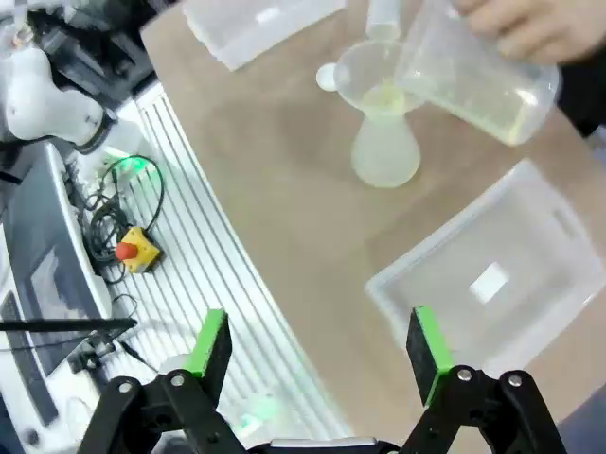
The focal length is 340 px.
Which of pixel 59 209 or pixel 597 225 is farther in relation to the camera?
pixel 59 209

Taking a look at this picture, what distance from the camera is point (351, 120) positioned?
0.536 meters

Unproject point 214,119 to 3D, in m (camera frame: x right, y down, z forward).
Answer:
(-0.165, -0.208, 0.595)

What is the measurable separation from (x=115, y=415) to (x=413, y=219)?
467 mm

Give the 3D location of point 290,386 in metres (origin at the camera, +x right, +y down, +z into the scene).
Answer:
(-0.026, 0.296, 0.612)

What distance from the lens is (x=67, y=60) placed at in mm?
1366

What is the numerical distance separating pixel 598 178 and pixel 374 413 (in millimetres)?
538

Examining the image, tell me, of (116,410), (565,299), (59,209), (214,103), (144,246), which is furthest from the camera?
(59,209)

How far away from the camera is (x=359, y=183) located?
1.688ft

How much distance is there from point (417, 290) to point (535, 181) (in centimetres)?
23.0

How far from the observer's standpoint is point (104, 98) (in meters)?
1.889

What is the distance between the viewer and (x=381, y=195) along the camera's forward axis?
503 millimetres

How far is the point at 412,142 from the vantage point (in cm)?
44.0

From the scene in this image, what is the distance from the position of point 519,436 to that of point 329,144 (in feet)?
1.668

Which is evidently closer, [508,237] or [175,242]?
[508,237]

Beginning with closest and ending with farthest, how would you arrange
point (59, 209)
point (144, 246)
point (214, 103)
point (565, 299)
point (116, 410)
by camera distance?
point (116, 410)
point (565, 299)
point (214, 103)
point (144, 246)
point (59, 209)

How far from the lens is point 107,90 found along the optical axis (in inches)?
72.00

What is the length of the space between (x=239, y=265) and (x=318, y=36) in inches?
18.91

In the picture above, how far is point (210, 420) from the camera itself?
77mm

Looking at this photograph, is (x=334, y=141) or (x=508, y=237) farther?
(x=334, y=141)

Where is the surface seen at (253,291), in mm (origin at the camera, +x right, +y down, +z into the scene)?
(-100, 118, 664)

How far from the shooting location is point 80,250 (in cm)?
73.0

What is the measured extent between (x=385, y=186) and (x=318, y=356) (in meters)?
0.270
